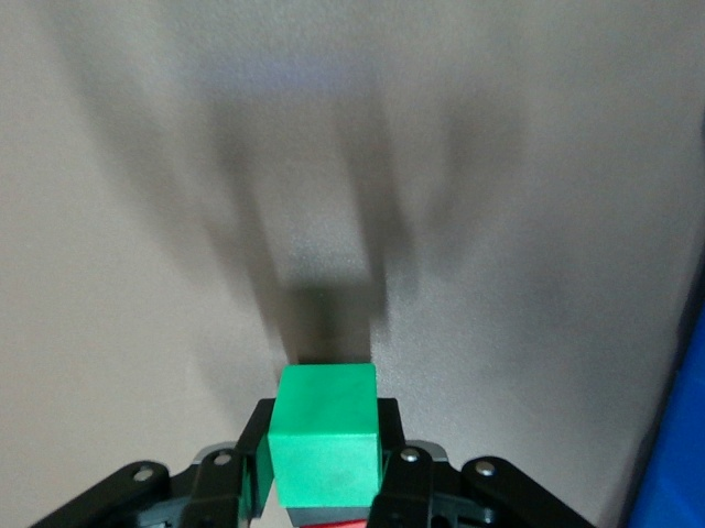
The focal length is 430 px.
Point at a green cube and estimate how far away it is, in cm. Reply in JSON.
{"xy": [326, 446], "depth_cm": 13.0}
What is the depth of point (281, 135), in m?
0.141
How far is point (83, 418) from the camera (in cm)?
19.1
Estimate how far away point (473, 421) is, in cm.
20.1
